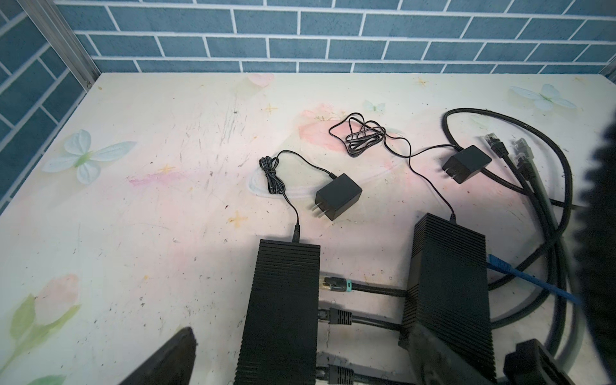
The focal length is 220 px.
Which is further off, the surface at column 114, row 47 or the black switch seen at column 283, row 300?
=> surface at column 114, row 47
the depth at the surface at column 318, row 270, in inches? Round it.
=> 9
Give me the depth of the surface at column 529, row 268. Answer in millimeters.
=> 259
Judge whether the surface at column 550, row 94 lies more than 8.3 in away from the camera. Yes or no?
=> yes
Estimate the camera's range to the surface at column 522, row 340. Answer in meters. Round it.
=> 0.22
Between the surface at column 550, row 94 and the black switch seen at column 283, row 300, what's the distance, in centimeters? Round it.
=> 67
